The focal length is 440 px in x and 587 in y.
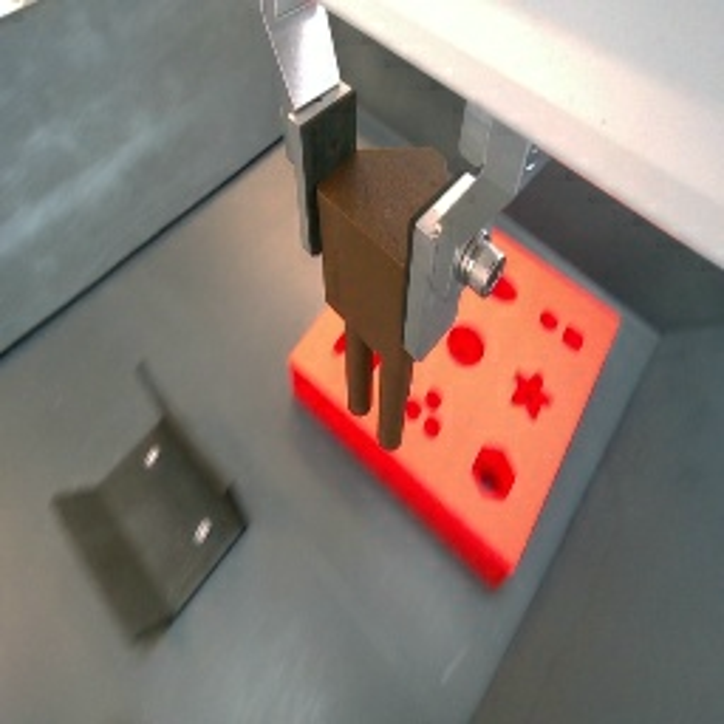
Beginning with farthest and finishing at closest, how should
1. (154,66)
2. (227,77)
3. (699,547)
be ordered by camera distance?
(227,77) → (154,66) → (699,547)

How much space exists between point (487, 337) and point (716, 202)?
1.207 feet

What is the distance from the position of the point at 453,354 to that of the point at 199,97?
396mm

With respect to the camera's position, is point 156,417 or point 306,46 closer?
point 306,46

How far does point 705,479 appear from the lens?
0.342 metres

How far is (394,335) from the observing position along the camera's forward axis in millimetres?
141

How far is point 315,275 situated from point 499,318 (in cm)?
20.7

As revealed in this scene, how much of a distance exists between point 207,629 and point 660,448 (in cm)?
40.4

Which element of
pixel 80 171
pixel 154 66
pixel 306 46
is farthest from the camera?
pixel 154 66

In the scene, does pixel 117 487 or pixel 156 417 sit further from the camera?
pixel 156 417

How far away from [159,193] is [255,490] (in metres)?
0.306

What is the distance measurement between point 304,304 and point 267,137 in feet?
0.716

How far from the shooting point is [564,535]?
1.278ft

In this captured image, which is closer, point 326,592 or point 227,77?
point 326,592

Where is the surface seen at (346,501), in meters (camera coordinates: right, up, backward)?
(-0.007, -0.095, -0.400)

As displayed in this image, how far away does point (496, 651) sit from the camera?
1.152 feet

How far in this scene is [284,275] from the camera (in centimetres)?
50.8

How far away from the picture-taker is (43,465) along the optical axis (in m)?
0.408

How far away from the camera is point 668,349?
0.460 meters

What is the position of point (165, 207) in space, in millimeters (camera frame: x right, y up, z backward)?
(-227, 140, -530)

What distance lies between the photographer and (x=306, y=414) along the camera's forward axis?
0.436m

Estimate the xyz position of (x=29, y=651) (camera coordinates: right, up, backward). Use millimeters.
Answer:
(-255, -171, -344)

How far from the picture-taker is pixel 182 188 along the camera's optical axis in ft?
1.772
